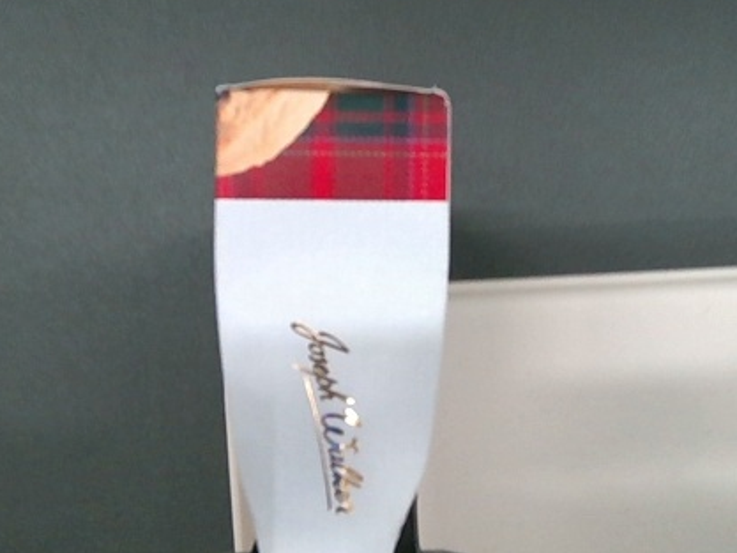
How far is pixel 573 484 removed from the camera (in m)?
0.264

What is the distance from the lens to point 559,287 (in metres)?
0.264

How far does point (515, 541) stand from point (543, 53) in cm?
19.0

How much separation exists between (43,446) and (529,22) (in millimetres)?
252

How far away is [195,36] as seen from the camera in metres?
0.267

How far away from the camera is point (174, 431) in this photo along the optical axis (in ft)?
0.881

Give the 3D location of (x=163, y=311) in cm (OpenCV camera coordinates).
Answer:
(-8.0, 1.4, 26.9)

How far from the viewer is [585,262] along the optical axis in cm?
26.6

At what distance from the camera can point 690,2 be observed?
26.4cm

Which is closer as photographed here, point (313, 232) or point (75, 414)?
point (313, 232)

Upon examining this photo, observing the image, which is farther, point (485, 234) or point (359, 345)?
point (485, 234)

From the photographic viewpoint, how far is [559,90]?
266mm

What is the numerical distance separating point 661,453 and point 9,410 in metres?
0.257

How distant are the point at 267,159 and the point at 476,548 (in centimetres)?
20.7

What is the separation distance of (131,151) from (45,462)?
0.127m

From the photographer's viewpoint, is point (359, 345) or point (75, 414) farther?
point (75, 414)

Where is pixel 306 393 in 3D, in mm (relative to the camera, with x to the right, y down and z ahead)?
(-10, 19, 111)

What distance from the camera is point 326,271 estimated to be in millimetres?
110

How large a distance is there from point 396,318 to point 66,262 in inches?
7.91

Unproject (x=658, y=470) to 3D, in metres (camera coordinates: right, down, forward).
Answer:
(0.114, 0.077, 0.264)

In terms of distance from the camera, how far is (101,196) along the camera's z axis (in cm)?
26.9
